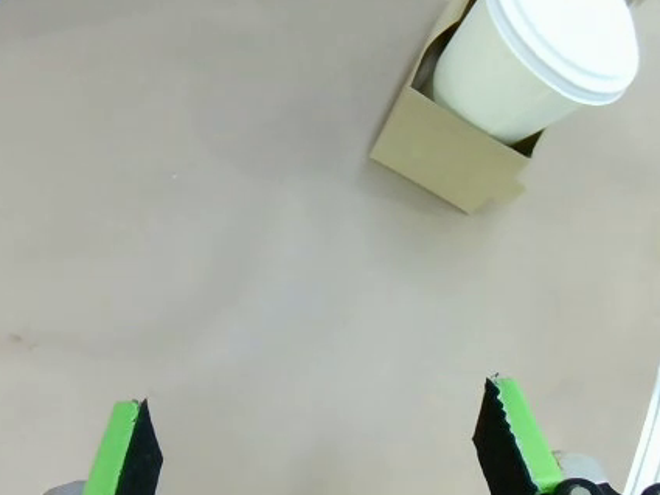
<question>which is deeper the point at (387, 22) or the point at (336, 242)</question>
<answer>point at (387, 22)</answer>
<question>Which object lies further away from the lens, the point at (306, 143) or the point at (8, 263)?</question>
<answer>point at (306, 143)</answer>
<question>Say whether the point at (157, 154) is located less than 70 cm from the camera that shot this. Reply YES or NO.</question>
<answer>YES.</answer>
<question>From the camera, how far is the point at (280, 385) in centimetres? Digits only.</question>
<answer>33.6</answer>
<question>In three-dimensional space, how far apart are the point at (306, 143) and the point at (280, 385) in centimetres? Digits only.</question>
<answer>16.4</answer>
